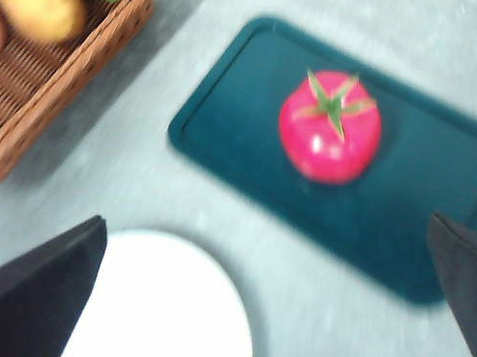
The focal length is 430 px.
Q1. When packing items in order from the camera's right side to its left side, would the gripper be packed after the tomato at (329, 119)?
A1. Yes

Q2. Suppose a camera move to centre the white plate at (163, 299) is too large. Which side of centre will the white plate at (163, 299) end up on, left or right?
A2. Right

